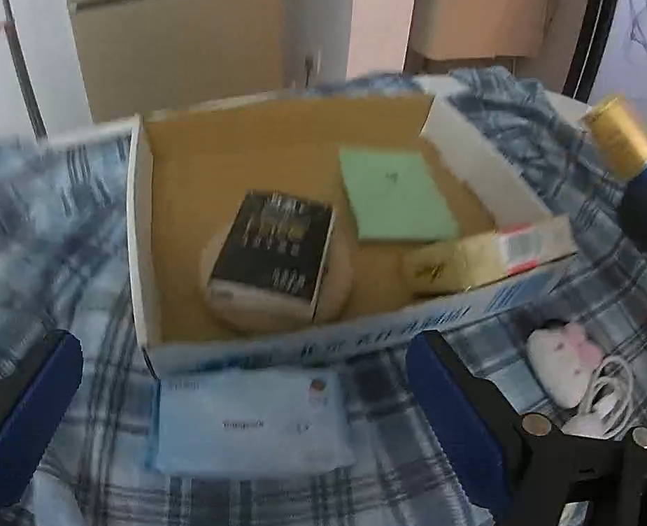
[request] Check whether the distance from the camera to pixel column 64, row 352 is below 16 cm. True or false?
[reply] true
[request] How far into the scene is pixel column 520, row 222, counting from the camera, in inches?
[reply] 10.6 in
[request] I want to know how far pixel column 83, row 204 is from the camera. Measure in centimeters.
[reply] 25.7 cm
